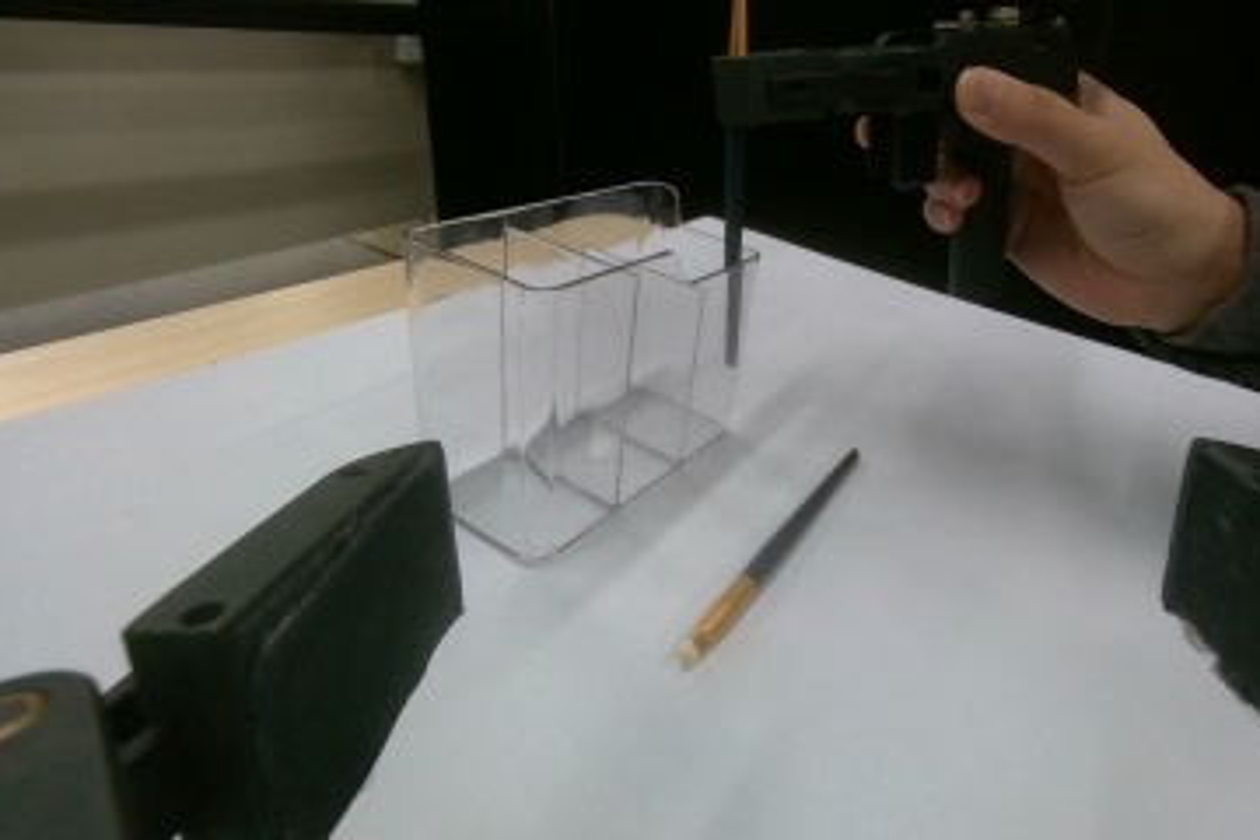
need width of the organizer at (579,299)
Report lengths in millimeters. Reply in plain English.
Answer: Measured across, the organizer at (579,299) comes to 126mm.
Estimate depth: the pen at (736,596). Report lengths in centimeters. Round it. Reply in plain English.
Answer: The estimated depth of the pen at (736,596) from the camera is 25cm.
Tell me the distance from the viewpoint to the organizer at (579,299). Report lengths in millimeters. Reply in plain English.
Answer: The organizer at (579,299) is at a depth of 218mm.
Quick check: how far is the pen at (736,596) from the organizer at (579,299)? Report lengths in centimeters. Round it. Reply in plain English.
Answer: The vector from the pen at (736,596) to the organizer at (579,299) has a length of 11cm.
